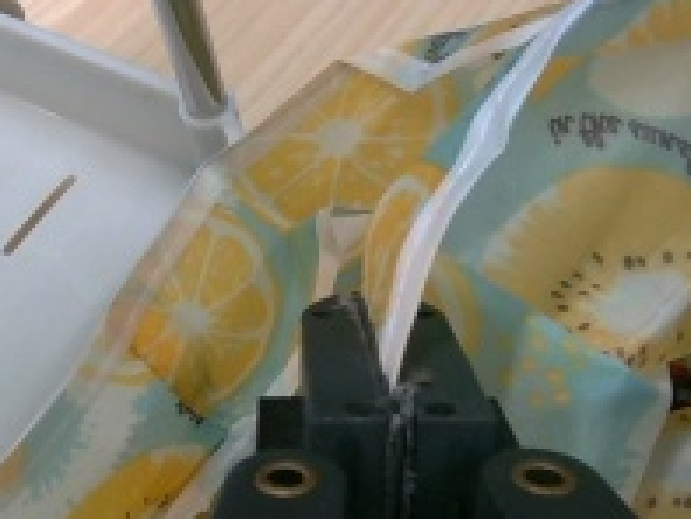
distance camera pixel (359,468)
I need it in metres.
0.081 metres
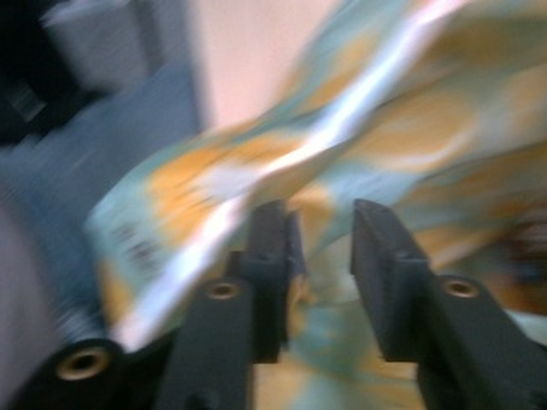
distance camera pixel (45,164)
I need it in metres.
0.272 metres
